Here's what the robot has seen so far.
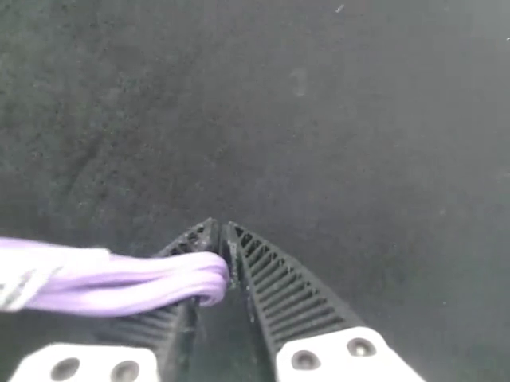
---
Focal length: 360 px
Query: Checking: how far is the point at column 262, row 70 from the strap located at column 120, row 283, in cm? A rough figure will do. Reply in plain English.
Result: I get 13cm.
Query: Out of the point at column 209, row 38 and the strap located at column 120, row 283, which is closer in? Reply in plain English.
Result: The strap located at column 120, row 283.
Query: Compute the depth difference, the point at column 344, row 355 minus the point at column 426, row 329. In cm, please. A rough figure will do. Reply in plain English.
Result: About -10cm.
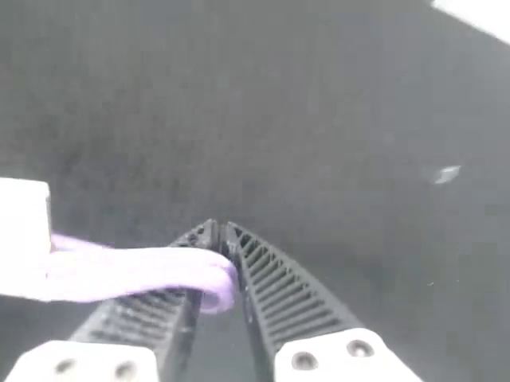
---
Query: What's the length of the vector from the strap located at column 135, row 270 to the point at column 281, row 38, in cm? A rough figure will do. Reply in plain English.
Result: Looks like 26cm.
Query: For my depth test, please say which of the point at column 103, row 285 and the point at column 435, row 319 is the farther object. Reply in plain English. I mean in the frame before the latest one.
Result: The point at column 435, row 319, I'd say.
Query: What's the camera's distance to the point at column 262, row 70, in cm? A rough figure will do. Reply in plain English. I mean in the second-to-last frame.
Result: The camera is 18cm from the point at column 262, row 70.
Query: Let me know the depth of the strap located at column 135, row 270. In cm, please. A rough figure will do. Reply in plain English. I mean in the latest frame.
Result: It's about 10cm away.
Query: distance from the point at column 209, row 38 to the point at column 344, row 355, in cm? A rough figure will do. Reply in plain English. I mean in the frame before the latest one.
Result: Close to 16cm.
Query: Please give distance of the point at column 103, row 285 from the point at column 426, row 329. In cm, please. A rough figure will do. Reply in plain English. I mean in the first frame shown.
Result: It's about 16cm.
